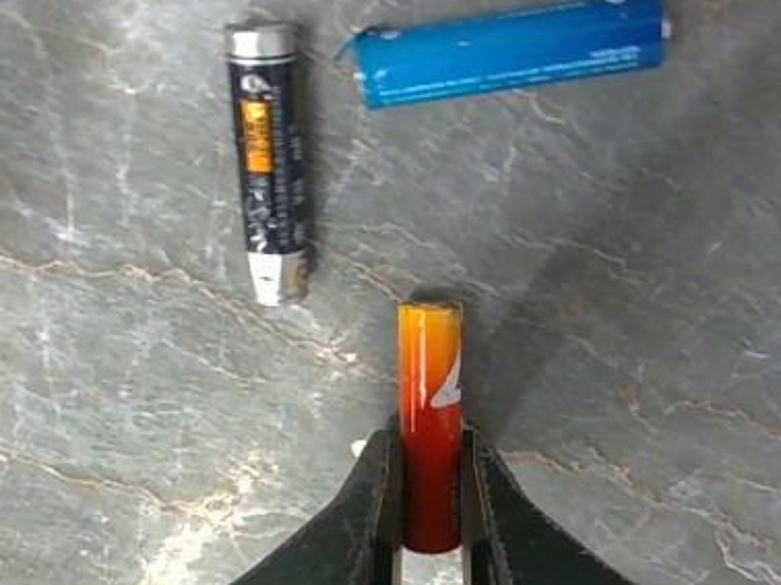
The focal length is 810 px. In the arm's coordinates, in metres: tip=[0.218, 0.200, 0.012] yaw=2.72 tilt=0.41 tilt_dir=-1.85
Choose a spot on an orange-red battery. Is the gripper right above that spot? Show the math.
Orange-red battery: pixel (430, 416)
Where the gripper would land: (430, 449)
Error right in the picture ≈ 0.001 m
Error up in the picture ≈ 0.012 m
Picture right, in the arm's axes = (cos(yaw), sin(yaw)) = (cos(2.72), sin(2.72)) = (-0.912, 0.409)
Picture up, in the arm's axes = (-sin(yaw), cos(yaw)) = (-0.409, -0.912)
Move = error right · picture right + error up · picture up = 0.001 · (-0.912, 0.409) + 0.012 · (-0.409, -0.912) = (-0.006, -0.011) m
Goal = tip + move = (0.218, 0.200) + (-0.006, -0.011) = (0.212, 0.189) m
Length of the move = √((-0.006)² + (-0.011)²) = 0.013 m
Lined up (within 0.02 m)? 0.013 < 0.02, so yes
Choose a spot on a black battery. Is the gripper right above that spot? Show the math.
Black battery: pixel (263, 160)
Where the gripper would land: (430, 449)
Error right in the picture ≈ -0.024 m
Error up in the picture ≈ 0.055 m
Picture right, in the arm's axes = (cos(yaw), sin(yaw)) = (cos(2.72), sin(2.72)) = (-0.912, 0.409)
Picture up, in the arm's axes = (-sin(yaw), cos(yaw)) = (-0.409, -0.912)
Move = error right · picture right + error up · picture up = -0.024 · (-0.912, 0.409) + 0.055 · (-0.409, -0.912) = (-0.001, -0.060) m
Goal = tip + move = (0.218, 0.200) + (-0.001, -0.060) = (0.217, 0.140) m
Length of the move = √((-0.001)² + (-0.060)²) = 0.060 m
Lined up (within 0.02 m)? 0.060 ≥ 0.02, so no
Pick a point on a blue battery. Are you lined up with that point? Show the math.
Blue battery: pixel (509, 46)
Where the gripper would land: (430, 449)
Error right in the picture ≈ 0.012 m
Error up in the picture ≈ 0.071 m
Picture right, in the arm's axes = (cos(yaw), sin(yaw)) = (cos(2.72), sin(2.72)) = (-0.912, 0.409)
Picture up, in the arm's axes = (-sin(yaw), cos(yaw)) = (-0.409, -0.912)
Move = error right · picture right + error up · picture up = 0.012 · (-0.912, 0.409) + 0.071 · (-0.409, -0.912) = (-0.040, -0.060) m
Goal = tip + move = (0.218, 0.200) + (-0.040, -0.060) = (0.178, 0.140) m
Length of the move = √((-0.040)² + (-0.060)²) = 0.072 m
Lined up (within 0.02 m)? 0.072 ≥ 0.02, so no
